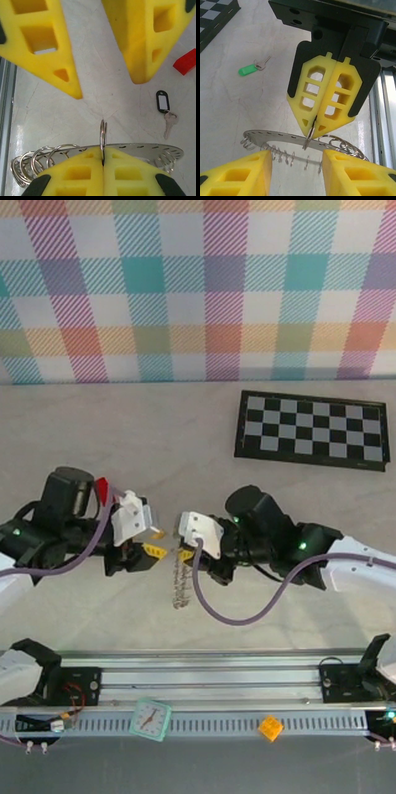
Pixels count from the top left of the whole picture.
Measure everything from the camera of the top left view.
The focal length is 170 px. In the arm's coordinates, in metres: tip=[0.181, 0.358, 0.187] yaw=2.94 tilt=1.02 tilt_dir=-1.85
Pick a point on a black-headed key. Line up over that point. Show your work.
Black-headed key: at (162, 103)
Where the gripper would land: (87, 181)
Error right in the image ≈ 0.133 m
Error up in the image ≈ 0.129 m
Image right, in the arm's axes = (cos(yaw), sin(yaw)) = (cos(2.94), sin(2.94)) = (-0.980, 0.200)
Image up, in the arm's axes = (-sin(yaw), cos(yaw)) = (-0.200, -0.980)
Move = error right × image right + error up × image up = 0.133 × (-0.980, 0.200) + 0.129 × (-0.200, -0.980) = (-0.156, -0.100) m
Target = tip + move = (0.181, 0.358) + (-0.156, -0.100) = (0.025, 0.258) m
Length of the move = √((-0.156)² + (-0.100)²) = 0.185 m
Lined up to begin with (within 0.02 m)? 0.185 ≥ 0.02, so no
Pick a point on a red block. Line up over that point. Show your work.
Red block: at (189, 61)
Where the gripper would land: (87, 181)
Error right in the image ≈ 0.198 m
Error up in the image ≈ 0.218 m
Image right, in the arm's axes = (cos(yaw), sin(yaw)) = (cos(2.94), sin(2.94)) = (-0.980, 0.200)
Image up, in the arm's axes = (-sin(yaw), cos(yaw)) = (-0.200, -0.980)
Move = error right × image right + error up × image up = 0.198 × (-0.980, 0.200) + 0.218 × (-0.200, -0.980) = (-0.238, -0.174) m
Target = tip + move = (0.181, 0.358) + (-0.238, -0.174) = (-0.057, 0.184) m
Length of the move = √((-0.238)² + (-0.174)²) = 0.295 m
Lined up to begin with (within 0.02 m)? 0.295 ≥ 0.02, so no
